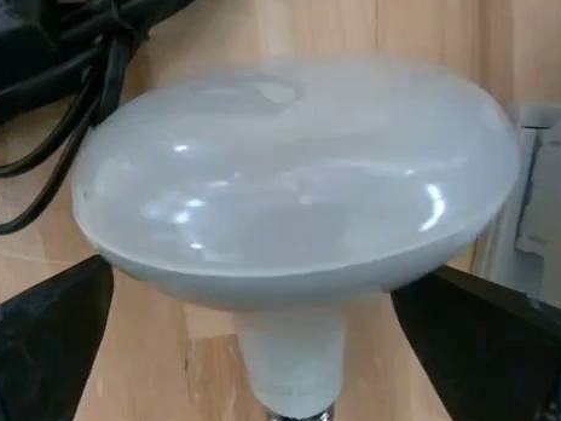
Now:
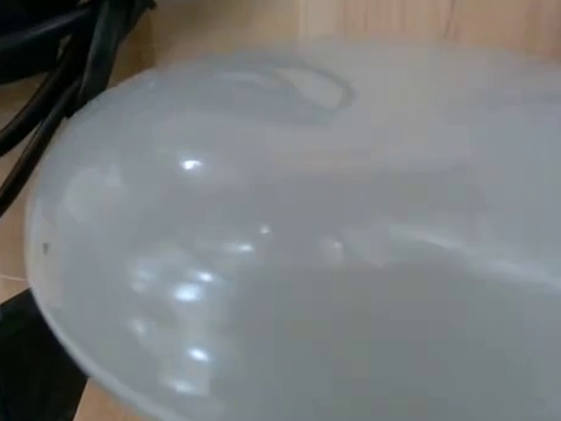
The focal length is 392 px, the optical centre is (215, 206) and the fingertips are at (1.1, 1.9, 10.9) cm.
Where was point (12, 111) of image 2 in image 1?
[50, 127]
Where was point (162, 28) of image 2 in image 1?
[155, 55]
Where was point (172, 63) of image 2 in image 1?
[165, 80]
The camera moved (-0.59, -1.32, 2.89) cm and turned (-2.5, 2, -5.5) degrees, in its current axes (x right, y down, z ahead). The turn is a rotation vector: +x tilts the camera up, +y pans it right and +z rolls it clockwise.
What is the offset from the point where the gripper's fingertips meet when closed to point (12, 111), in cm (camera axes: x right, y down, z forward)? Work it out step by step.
Same point in image 1: (50, 127)
Lens distortion: small
With the camera's turn undone = (50, 127) rotated by (2.5, -2, 5.5) degrees = (41, 91)
Disparity in x = 41 - 12 = 29 px
Pixels from centre = 41 - 215 = -174 px
Depth = (focal length * move right - pixels from centre * move ahead) / disparity = (392 * (-0.59) - (-174) * 2.89) / 29 = (-231.28 - (-502.86)) / 29 = 271.58 / 29 = 9.4 cm
Right of the camera = (x - centre x) * depth / focal length = (12 - 215) * 9.4 / 392 = -4.9 cm
Down from the camera = (y - centre y) * depth / focal length = (111 - 206) * 9.4 / 392 = -2.3 cm
From the fingertips = (right, down, depth) - fingertips = (-4.9, -2.3, 9.4) - (1.1, 1.9, 10.9) = (-6.0, -4.2, -1.5) cm
Would the fingertips close on that exact spot? no
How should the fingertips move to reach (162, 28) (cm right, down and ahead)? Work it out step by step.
Same point in image 1: (155, 55)
Lens distortion: small
With the camera's turn undone = (155, 55) rotated by (2.5, -2, 5.5) degrees = (156, 28)
Disparity in x = 156 - 162 = -6 px, too small to triangulate
Depth ≈ 10.2 cm
Right of the camera = (x - centre x) * depth / focal length = (162 - 215) * 10.2 / 392 = -1.4 cm
Down from the camera = (y - centre y) * depth / focal length = (28 - 206) * 10.2 / 392 = -4.6 cm
From the fingertips = (right, down, depth) - fingertips = (-1.4, -4.6, 10.2) - (1.1, 1.9, 10.9) = (-2.5, -6.5, -0.7) cm
Would the fingertips close on that exact spot? no
